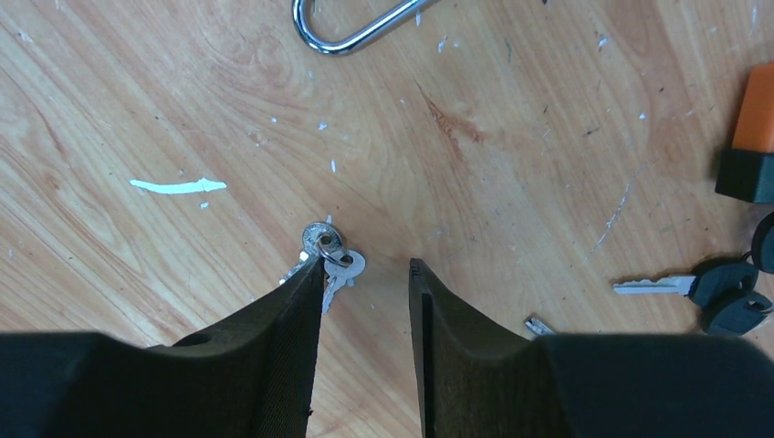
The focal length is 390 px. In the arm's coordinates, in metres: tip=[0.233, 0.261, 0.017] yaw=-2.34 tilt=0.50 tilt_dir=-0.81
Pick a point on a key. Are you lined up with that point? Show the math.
Key: pixel (342, 274)
Where the gripper would land: (367, 264)
Offset right in the picture ≈ -0.010 m
Offset up in the picture ≈ -0.004 m
Picture right, in the arm's axes = (cos(yaw), sin(yaw)) = (cos(-2.34), sin(-2.34)) = (-0.696, -0.718)
Picture up, in the arm's axes = (-sin(yaw), cos(yaw)) = (0.718, -0.696)
Move = offset right * picture right + offset up * picture up = -0.010 * (-0.696, -0.718) + (-0.004) * (0.718, -0.696) = (0.004, 0.010) m
Goal = tip + move = (0.233, 0.261) + (0.004, 0.010) = (0.237, 0.271) m
Distance to move = sqrt(0.004^2 + 0.010^2) = 0.011 m
Lined up (within 0.02 m)? 0.011 < 0.02, so yes
